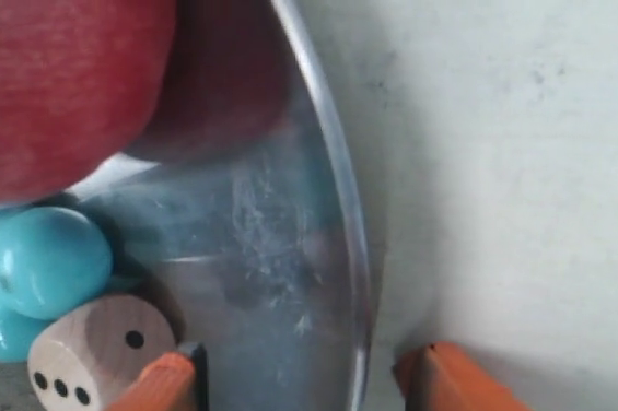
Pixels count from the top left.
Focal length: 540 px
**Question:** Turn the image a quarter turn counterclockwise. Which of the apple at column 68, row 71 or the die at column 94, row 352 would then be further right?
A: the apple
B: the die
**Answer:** B

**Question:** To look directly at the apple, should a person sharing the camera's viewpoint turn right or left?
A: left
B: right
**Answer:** A

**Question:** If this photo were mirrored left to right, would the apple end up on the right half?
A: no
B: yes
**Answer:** B

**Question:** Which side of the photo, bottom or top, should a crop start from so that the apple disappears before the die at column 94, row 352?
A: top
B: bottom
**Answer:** A

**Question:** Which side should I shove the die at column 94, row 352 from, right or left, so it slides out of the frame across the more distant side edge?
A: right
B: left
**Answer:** B

